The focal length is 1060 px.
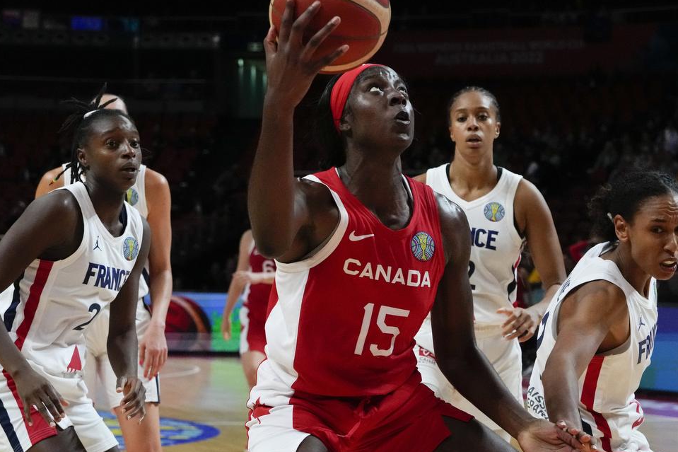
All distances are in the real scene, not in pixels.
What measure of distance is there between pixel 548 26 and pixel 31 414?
20044mm

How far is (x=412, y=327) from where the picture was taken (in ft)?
9.90

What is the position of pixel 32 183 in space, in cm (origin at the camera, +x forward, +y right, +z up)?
(2165, -626, 87)

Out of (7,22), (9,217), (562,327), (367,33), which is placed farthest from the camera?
(7,22)

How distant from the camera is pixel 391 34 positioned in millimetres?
23108

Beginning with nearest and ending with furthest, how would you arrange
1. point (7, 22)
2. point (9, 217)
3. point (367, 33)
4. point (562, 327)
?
point (367, 33)
point (562, 327)
point (9, 217)
point (7, 22)

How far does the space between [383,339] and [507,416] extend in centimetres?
40

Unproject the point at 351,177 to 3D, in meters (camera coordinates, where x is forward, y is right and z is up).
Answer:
(3.06, 0.03, 0.14)

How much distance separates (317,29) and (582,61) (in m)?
20.1

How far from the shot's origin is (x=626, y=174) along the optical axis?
3.71 meters

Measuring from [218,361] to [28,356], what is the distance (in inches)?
421

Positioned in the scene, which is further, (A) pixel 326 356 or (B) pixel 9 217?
(B) pixel 9 217

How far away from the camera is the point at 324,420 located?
292 centimetres

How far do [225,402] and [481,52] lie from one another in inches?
567

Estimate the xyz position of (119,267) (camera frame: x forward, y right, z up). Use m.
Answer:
(3.76, -0.78, -0.15)

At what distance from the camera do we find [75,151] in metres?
4.00

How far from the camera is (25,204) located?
796 inches

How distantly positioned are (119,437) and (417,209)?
5.32 meters

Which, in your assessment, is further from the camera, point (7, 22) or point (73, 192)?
point (7, 22)

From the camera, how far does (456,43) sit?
74.9ft

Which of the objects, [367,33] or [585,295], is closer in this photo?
[367,33]

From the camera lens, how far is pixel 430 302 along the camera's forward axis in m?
3.05

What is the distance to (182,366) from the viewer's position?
13.3 meters
